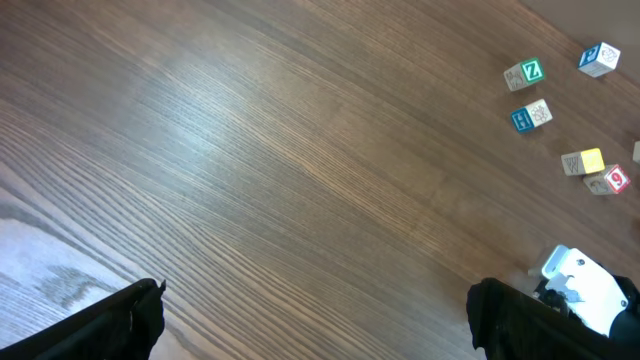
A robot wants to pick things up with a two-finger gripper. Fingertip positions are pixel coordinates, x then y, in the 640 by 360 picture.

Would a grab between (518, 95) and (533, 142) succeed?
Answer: Yes

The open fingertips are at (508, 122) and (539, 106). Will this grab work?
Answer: Yes

